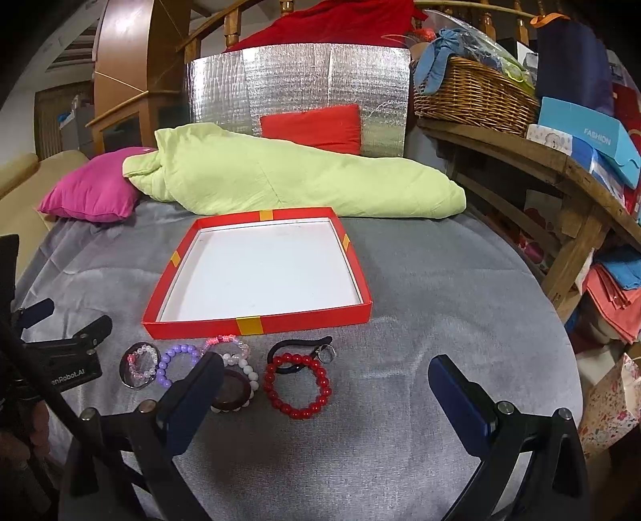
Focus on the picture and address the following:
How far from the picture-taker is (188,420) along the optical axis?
68 millimetres

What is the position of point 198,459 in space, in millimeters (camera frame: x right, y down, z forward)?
(-109, 153, 151)

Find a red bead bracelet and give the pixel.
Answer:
(298,384)

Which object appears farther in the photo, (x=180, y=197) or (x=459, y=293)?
(x=180, y=197)

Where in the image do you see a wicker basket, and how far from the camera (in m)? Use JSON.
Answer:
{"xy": [473, 95], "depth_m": 0.434}

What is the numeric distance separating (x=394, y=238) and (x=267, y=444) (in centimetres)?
38.7

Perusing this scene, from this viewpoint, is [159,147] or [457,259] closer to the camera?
[457,259]

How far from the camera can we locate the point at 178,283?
320 mm

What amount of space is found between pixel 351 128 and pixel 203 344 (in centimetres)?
95.3

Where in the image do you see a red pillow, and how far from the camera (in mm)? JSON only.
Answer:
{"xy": [315, 128], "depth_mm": 850}

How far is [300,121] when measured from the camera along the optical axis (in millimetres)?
848

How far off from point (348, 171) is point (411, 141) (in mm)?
710

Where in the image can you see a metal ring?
[140, 362]

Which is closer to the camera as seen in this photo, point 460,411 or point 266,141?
point 460,411

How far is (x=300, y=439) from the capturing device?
177mm

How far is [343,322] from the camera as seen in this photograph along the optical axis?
0.27 metres

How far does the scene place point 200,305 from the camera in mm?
287

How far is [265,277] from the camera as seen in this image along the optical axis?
1.081 feet

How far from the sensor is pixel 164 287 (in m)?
0.29

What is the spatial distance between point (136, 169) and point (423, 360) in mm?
747

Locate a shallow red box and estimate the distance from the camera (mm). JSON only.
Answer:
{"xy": [256, 327], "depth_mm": 249}

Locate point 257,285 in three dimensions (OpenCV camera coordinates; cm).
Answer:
(-8.9, 0.4, 31.8)

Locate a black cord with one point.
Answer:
(301, 342)
